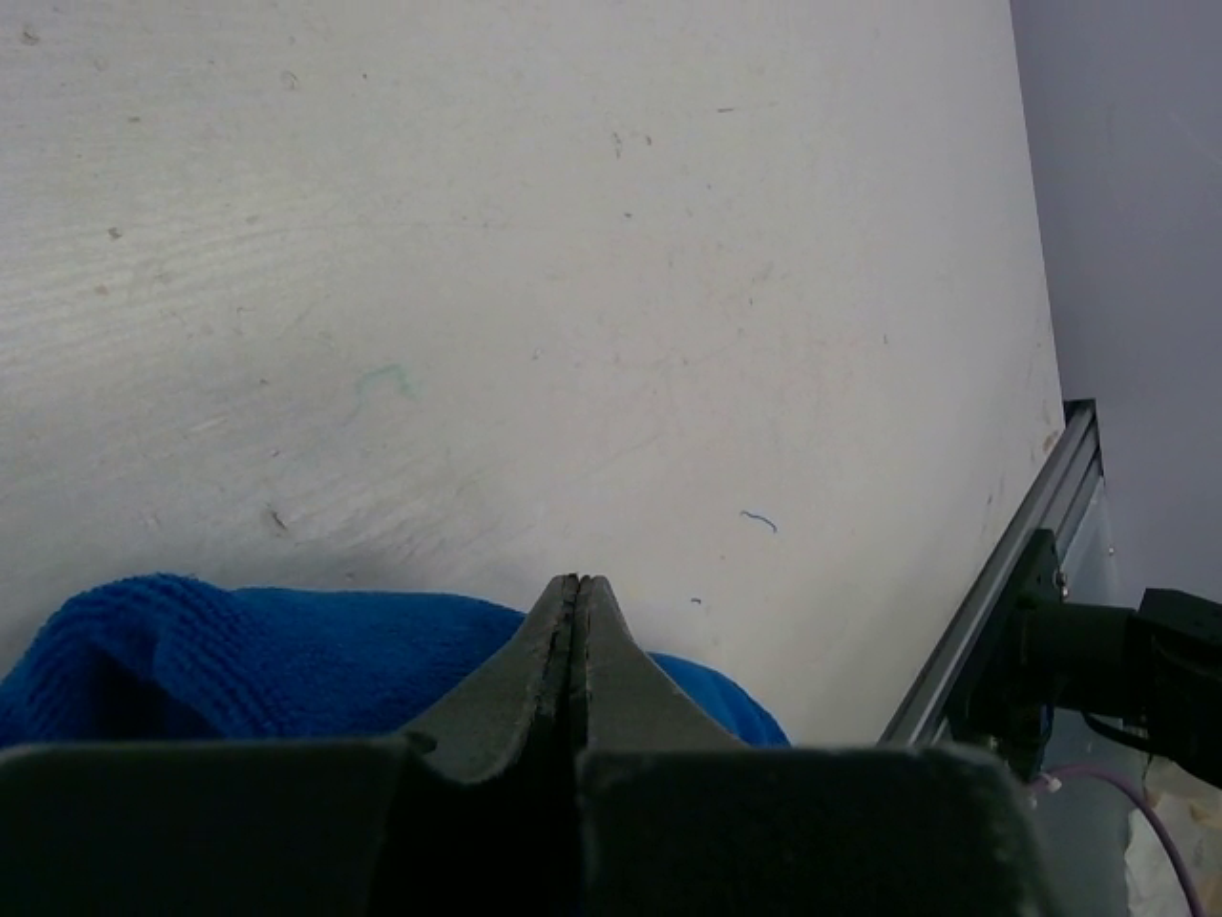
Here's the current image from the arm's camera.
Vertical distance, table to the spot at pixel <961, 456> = 0 inches
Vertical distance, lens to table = 6 inches
